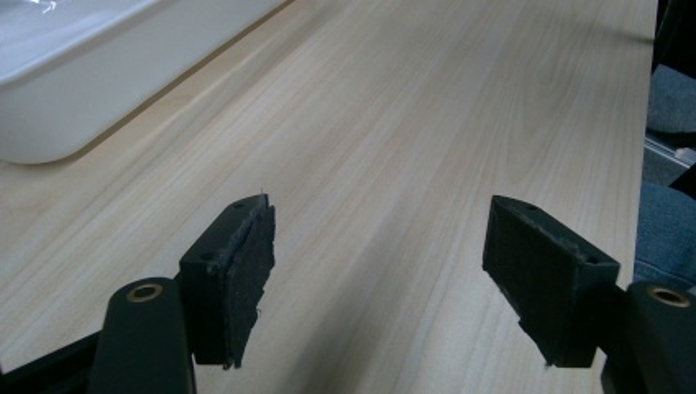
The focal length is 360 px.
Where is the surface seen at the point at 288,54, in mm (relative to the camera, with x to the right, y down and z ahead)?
(-36, -86, 214)

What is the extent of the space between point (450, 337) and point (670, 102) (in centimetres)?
170.2

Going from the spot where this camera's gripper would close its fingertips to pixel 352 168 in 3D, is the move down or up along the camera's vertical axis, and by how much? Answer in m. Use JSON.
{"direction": "up", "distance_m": 0.022}

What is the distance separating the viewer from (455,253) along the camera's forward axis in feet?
0.542

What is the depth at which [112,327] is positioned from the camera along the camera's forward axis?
0.184 feet

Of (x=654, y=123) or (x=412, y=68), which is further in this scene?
(x=654, y=123)

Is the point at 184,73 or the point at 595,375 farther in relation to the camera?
the point at 184,73

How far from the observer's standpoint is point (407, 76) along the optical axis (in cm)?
22.1

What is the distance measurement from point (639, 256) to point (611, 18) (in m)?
0.199

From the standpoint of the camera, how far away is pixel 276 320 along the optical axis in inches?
5.46

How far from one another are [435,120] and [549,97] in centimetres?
8.8

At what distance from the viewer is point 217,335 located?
0.068 metres

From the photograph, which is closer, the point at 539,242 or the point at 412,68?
the point at 539,242

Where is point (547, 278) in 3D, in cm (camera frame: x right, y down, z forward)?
(4.3, 1.7, 7.6)

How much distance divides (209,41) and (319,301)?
14.5 cm

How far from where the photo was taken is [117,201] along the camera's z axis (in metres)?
0.152

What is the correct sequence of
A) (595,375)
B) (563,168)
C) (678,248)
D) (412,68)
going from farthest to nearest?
1. (678,248)
2. (412,68)
3. (563,168)
4. (595,375)

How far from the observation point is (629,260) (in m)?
0.179

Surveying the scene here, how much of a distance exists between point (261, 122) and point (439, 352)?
137 millimetres

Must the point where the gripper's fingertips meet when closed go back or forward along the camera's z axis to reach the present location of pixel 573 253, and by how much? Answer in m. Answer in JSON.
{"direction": "back", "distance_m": 0.044}

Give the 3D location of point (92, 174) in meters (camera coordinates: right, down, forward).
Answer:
(-0.113, -0.010, 0.157)

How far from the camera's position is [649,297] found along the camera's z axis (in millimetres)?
62

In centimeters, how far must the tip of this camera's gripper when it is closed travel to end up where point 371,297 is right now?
5.0

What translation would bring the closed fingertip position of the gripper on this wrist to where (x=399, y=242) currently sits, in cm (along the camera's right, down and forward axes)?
(1.4, 1.3, 5.1)

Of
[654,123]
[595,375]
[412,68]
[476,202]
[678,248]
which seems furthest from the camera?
[654,123]

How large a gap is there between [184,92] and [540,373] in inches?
8.37

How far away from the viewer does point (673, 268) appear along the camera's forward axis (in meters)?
0.276
